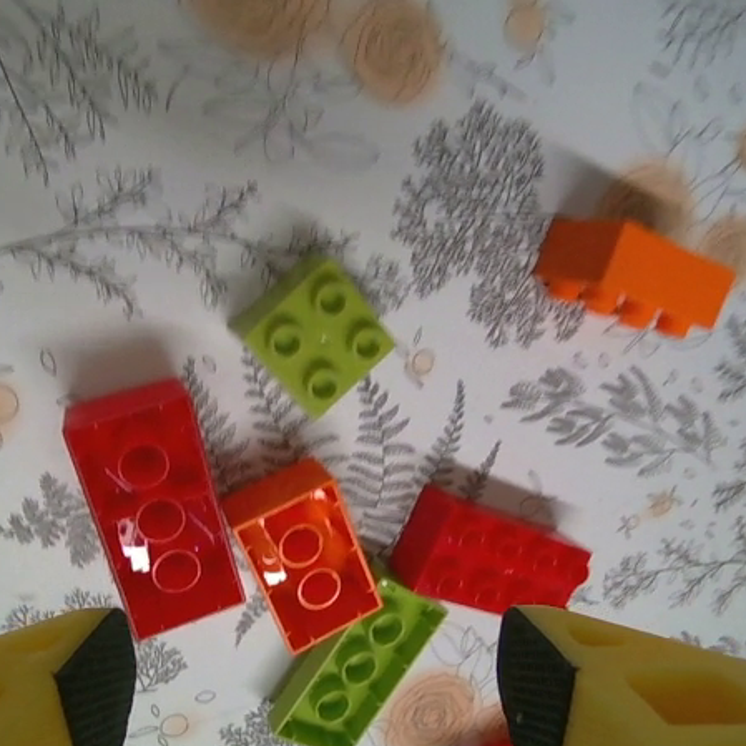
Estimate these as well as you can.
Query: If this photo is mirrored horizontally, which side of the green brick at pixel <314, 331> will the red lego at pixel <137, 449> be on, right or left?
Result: Right.
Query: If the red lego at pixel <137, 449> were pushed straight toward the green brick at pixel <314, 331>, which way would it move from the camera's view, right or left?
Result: Right.
